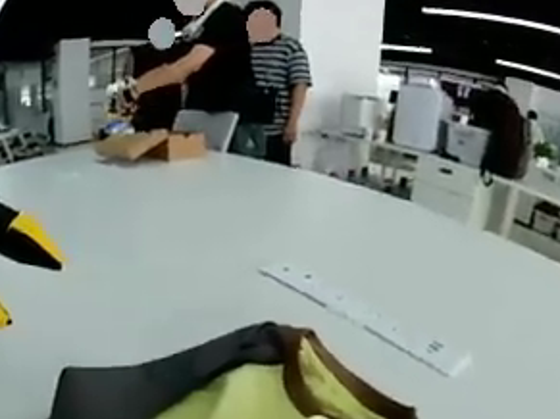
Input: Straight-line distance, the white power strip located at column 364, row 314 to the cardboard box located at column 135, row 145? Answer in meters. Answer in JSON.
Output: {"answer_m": 1.096}
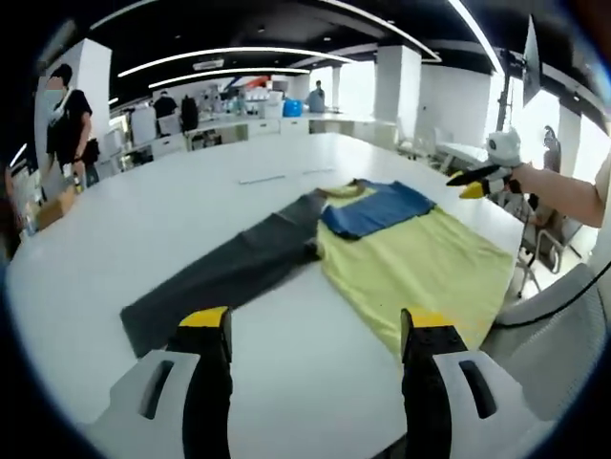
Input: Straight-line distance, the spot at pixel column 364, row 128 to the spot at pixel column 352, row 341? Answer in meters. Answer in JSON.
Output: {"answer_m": 3.364}
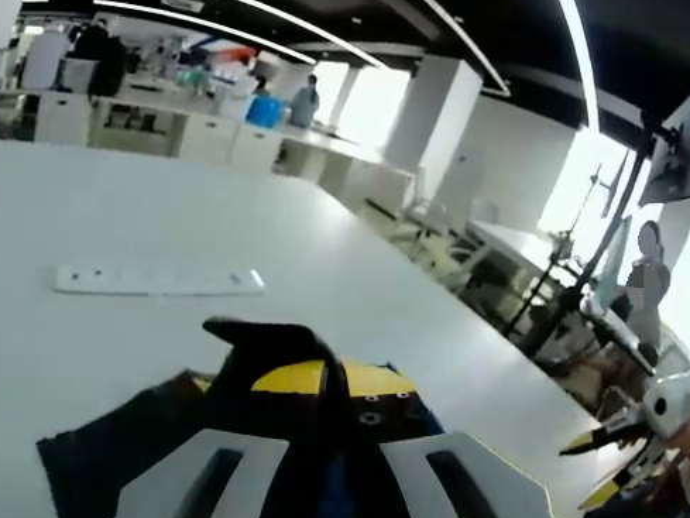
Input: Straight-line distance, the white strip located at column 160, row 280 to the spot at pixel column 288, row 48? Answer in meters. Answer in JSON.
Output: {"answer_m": 6.678}
